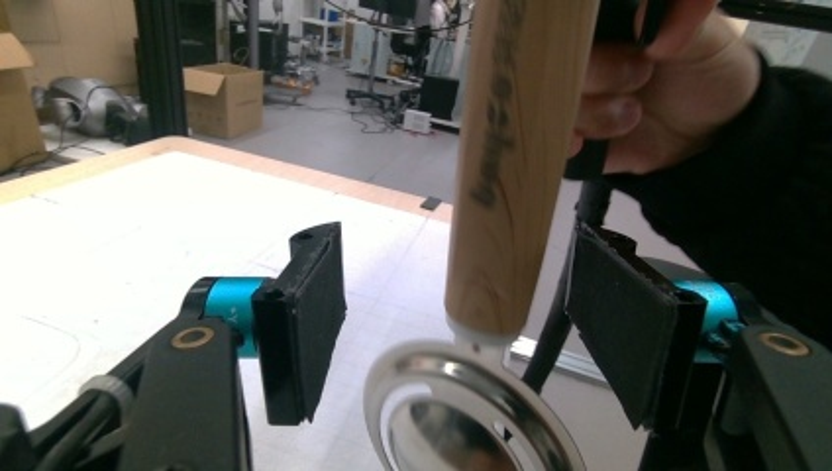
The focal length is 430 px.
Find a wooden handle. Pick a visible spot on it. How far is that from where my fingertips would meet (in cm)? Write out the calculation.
Where the fingertips would meet: at (452, 263), depth ≈ 11.4 cm
Wooden handle: at (532, 34), depth ≈ 6.6 cm
Forward = object depth - fingertip depth = 6.6 - 11.4 = -4.8 cm
Right of the fingertips ≈ 0.9 cm
Down from the fingertips ≈ -3.9 cm
Total distance = sqrt(forward^2 + right^2 + down^2) = sqrt((-4.8)^2 + 0.9^2 + (-3.9)^2) = 6.2 cm
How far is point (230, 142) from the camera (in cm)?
248.1
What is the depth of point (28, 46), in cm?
214.0
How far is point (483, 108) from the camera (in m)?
0.073
